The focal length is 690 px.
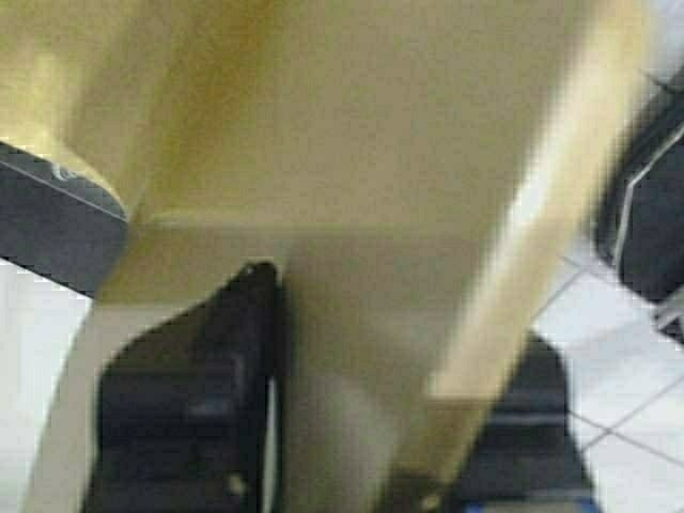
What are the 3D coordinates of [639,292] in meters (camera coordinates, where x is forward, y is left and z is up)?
(0.938, -0.359, -0.069)

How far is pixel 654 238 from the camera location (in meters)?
0.880

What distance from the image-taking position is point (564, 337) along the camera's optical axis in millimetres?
1072

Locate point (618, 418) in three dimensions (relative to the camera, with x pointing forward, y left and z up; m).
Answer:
(1.164, -0.409, -0.298)

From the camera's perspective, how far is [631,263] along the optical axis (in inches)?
35.54

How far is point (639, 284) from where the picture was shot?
0.924m

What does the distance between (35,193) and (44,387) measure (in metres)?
0.315

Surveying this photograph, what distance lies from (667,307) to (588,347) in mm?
174

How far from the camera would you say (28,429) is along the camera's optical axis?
82.3 cm

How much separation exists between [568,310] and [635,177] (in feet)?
0.894

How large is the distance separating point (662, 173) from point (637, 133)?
6.1cm

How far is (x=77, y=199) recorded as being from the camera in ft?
3.386

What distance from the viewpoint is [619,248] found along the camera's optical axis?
2.924ft

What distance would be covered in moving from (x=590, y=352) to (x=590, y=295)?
0.117m

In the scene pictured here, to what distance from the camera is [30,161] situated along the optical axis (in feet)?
3.289

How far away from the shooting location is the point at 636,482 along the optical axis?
4.140 ft

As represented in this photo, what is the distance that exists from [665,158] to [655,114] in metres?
0.059

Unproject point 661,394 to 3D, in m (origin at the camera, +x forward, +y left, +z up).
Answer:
(1.120, -0.462, -0.248)

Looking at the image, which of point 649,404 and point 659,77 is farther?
point 649,404
